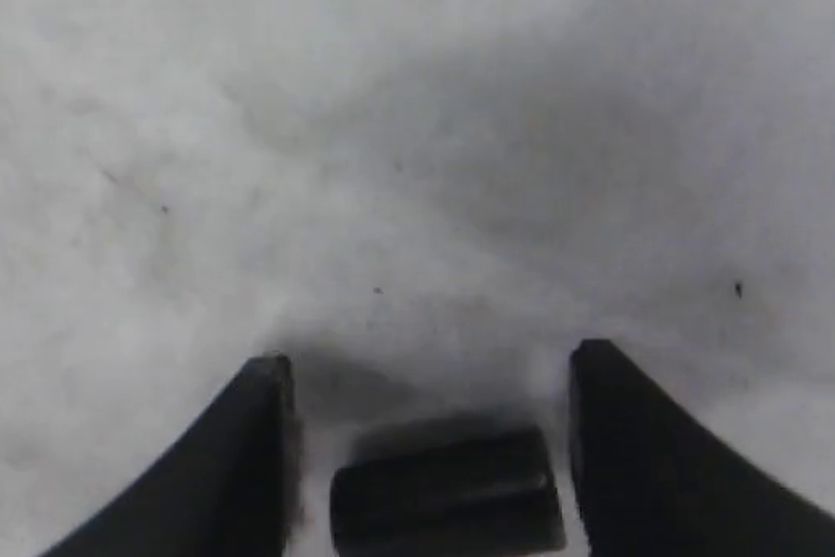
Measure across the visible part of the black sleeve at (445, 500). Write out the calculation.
Physical span: about 3.5 cm
Opposite edges: (331, 522), (553, 480)
Span in pixels = sqrt((553 - 331)^2 + (522 - 480)^2) = 226 px
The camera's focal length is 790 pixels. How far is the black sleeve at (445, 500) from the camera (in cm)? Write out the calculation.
Depth = focal length * physical span / span in pixels = 790 * 3.5 / 226 = 12.2 cm
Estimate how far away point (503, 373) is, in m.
0.123
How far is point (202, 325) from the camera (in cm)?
11.5
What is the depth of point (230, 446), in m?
0.090
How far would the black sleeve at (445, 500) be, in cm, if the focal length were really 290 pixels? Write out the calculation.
Depth = focal length * physical span / span in pixels = 290 * 3.5 / 226 = 4.5 cm
